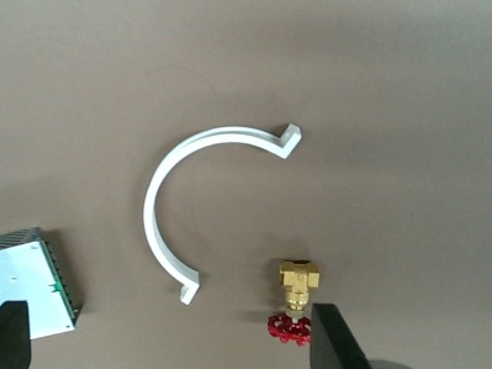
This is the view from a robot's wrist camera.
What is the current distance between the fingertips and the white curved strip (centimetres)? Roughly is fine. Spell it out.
twenty-seven centimetres

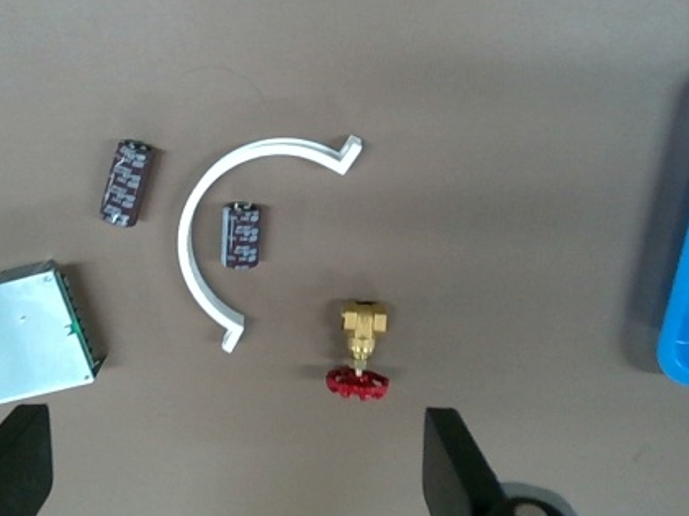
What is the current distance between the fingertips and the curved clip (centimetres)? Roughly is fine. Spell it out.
thirty-two centimetres

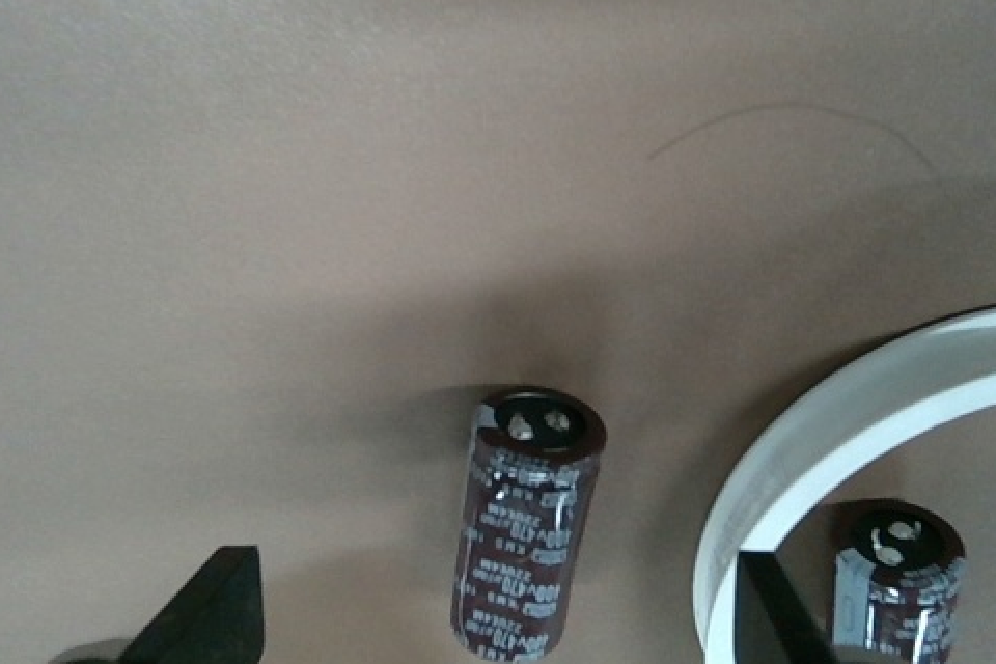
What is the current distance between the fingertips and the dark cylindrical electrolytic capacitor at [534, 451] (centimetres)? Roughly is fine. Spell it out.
three centimetres

